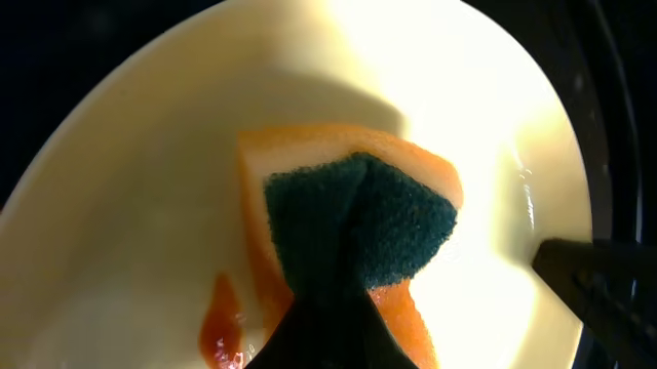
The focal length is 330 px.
Q: How wide do my fingers need to spread to hold the sponge in cm?
A: 4.3
Q: Tell me the distance between the camera and the sponge. [cm]
A: 10.1
